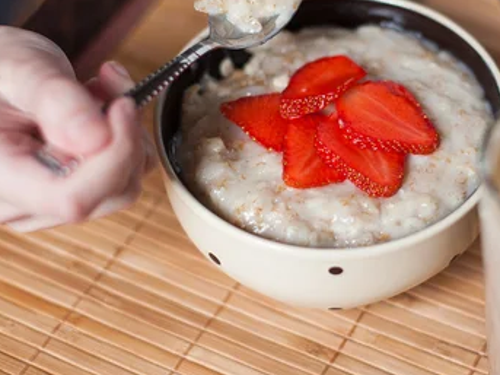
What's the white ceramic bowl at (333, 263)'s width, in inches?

5.0 inches or so.

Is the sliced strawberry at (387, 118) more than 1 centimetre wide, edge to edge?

yes

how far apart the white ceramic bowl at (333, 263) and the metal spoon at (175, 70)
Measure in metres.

Roughly 0.098 metres in a straight line.

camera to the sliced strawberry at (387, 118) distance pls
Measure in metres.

Somewhere near 0.640 metres.

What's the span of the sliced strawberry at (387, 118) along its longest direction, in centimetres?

About 4.2 centimetres, I think.

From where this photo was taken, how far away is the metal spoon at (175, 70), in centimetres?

Close to 62.8 centimetres.

